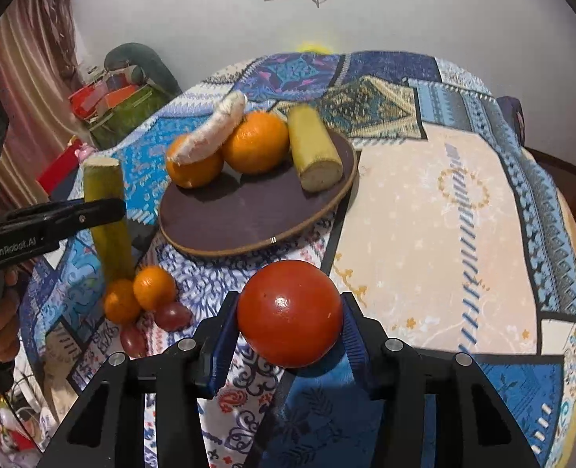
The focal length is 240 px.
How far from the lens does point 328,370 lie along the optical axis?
0.388ft

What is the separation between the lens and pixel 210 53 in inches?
42.36

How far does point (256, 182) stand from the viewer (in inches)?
8.94

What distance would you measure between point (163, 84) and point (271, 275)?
164.6 centimetres

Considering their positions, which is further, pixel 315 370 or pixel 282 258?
pixel 282 258

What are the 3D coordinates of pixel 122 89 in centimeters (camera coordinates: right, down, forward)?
(-98.4, -87.4, 101.0)

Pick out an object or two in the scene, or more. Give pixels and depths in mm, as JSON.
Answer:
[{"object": "patterned cloth", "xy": [453, 223], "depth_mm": 157}, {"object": "dark plate", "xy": [248, 215], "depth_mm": 200}, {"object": "glossy red tomato", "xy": [290, 314], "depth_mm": 88}, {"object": "peeled segment", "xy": [211, 131], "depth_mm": 180}]

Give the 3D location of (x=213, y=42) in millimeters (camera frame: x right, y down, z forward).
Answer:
(-419, -1094, 1018)

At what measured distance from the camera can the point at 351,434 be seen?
0.091m

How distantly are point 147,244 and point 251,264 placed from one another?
11.7 cm

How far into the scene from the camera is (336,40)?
914mm

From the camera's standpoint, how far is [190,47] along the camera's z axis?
41.23 inches

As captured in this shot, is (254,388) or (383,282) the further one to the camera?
(383,282)

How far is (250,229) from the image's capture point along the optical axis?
0.187 meters

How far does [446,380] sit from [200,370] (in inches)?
3.11

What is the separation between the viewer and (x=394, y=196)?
185mm

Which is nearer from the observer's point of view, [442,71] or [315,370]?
[315,370]

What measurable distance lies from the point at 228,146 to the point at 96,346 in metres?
0.211
